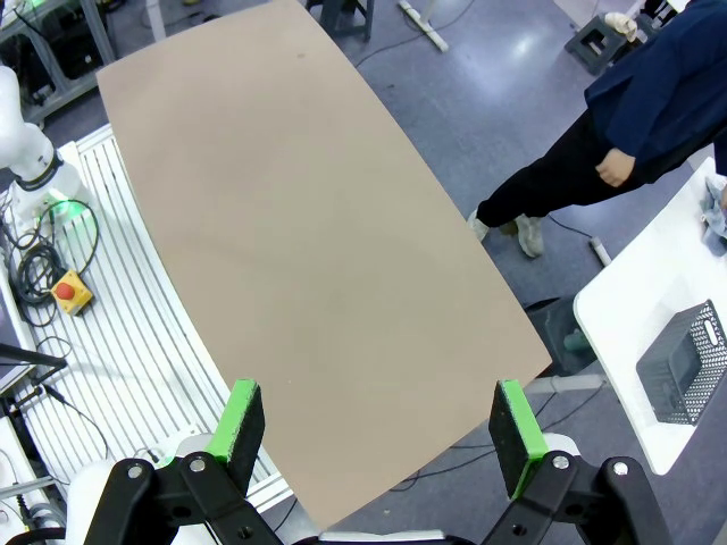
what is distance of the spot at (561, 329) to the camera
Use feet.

About 4.5ft

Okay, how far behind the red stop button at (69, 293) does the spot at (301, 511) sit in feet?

About 2.2ft

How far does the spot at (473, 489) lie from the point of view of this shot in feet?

About 5.2ft

